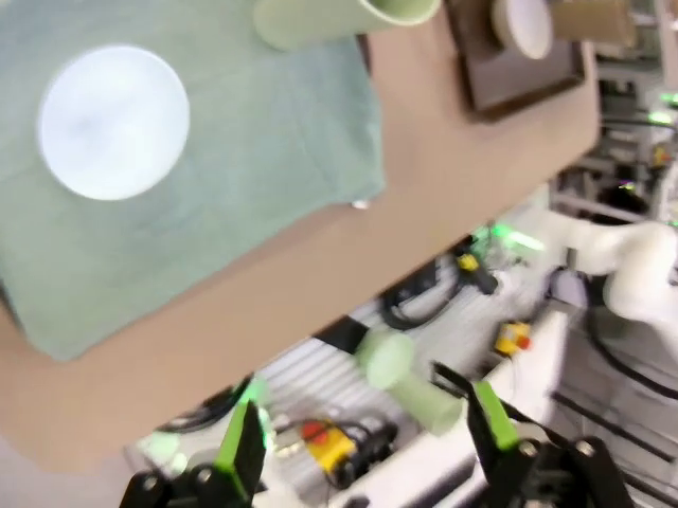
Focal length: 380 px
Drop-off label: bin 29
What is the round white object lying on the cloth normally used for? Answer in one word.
Eating
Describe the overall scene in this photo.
A camera near a gripper with bright green parts looks down at a tan surface with a rounded edge, where several household-looking items are set out. Beyond the edge there is a cluttered work area with cables, white equipment and yellow and red devices. The picture is somewhat blurry and tilted.
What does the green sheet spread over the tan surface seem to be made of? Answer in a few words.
Fabric, such as cotton
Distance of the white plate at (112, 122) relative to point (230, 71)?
The real-world distance between point (230, 71) and the white plate at (112, 122) is approximately 4.2 inches.
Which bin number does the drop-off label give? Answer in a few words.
Bin 29
